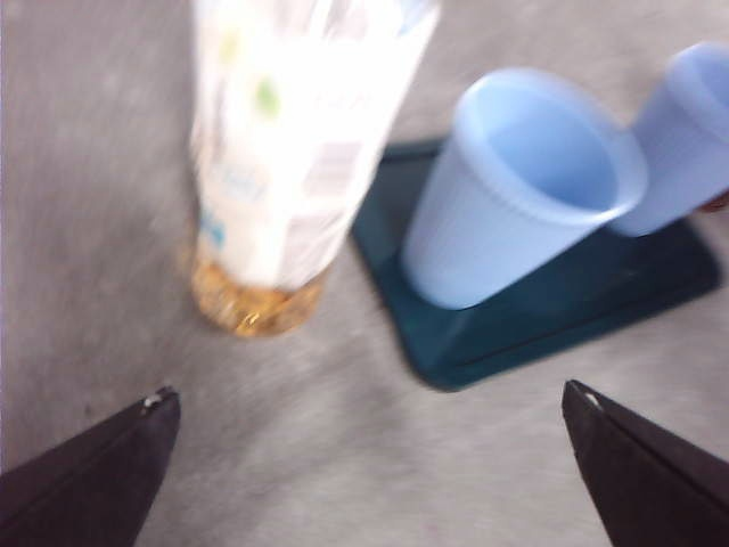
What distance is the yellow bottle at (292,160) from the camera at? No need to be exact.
Roughly 15 centimetres.

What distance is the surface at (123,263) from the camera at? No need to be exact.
Roughly 26 centimetres.

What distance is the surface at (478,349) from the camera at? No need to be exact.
Roughly 29 centimetres.

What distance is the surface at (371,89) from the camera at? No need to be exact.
Roughly 13 centimetres.

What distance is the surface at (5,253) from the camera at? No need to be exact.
Roughly 24 centimetres.

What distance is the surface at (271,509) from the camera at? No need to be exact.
Roughly 22 centimetres.

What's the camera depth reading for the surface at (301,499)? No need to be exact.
Depth: 23 centimetres.

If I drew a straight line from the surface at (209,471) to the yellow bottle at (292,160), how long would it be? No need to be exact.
Estimated: 15 centimetres.

